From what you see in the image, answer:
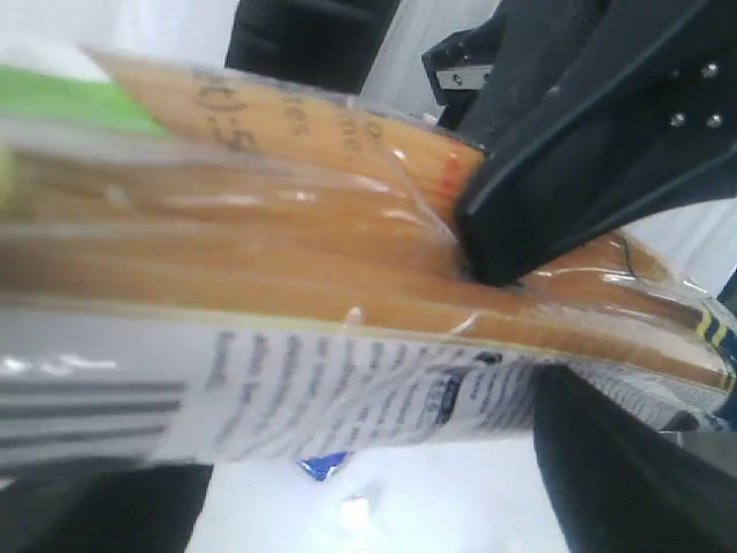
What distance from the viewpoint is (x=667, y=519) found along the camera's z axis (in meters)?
0.070

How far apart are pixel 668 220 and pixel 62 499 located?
180.2 centimetres

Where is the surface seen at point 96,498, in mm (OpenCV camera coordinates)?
(-34, 31, 72)

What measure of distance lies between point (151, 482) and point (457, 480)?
1.303ft

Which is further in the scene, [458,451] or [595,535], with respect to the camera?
[458,451]

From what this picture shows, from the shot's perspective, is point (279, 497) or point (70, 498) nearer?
point (70, 498)

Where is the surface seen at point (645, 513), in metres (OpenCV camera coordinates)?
(0.037, 0.035, 0.076)

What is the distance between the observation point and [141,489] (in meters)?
0.086

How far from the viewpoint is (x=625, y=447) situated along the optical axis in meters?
0.083

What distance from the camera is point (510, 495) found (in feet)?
1.492

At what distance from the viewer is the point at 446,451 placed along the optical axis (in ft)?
1.541

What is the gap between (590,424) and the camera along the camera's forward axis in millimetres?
93

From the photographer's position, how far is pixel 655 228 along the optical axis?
1.685m

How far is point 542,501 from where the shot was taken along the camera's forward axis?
46.3 centimetres

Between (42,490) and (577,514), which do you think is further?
(577,514)

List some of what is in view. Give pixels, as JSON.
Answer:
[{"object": "pack", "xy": [265, 265]}]

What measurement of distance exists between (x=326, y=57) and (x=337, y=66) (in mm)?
85

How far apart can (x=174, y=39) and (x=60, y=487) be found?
792mm
